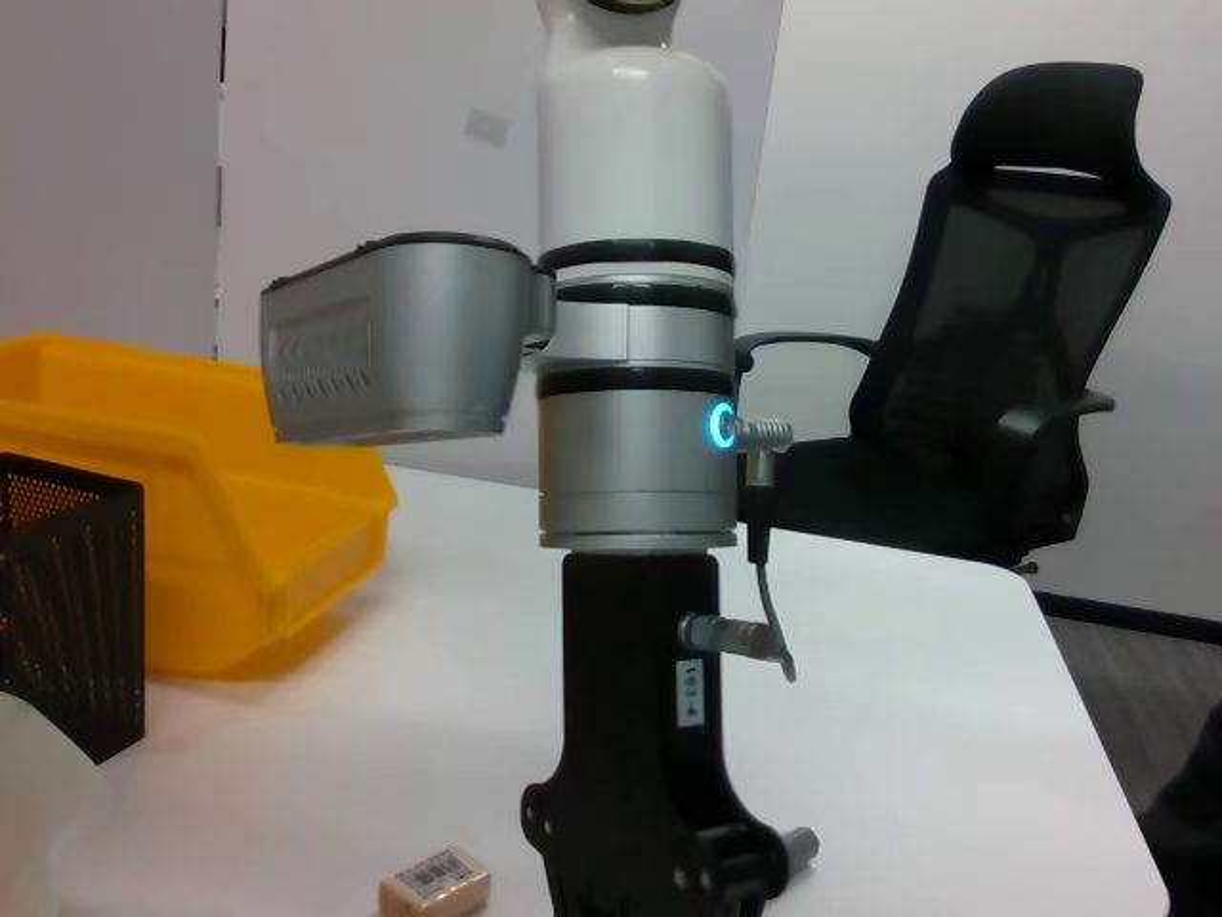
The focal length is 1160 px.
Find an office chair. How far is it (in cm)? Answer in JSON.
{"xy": [993, 344], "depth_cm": 224.2}
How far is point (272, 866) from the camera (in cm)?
41.3
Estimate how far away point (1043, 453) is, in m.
1.985
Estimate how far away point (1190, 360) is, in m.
2.607
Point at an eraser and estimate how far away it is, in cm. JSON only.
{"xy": [434, 881], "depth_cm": 39.2}
